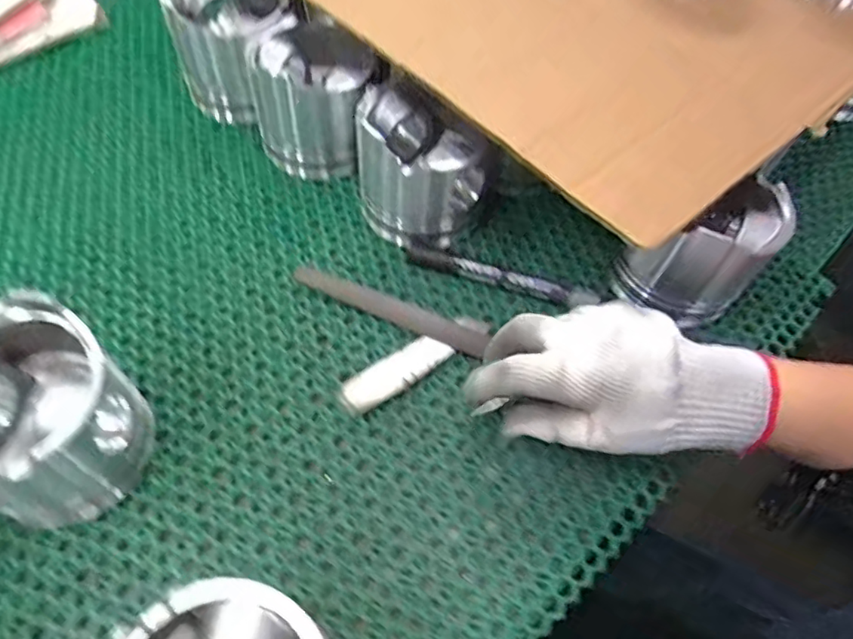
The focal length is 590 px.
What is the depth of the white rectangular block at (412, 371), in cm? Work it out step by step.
Endpoints: (341, 404), (486, 324)
True span: about 10.6 cm
Span in the image = sqrt((486 - 341)^2 + (404 - 324)^2) = 166 px
Distance from the camera = focal length * true span / span in the image = 590 * 10.6 / 166 = 37.7 cm
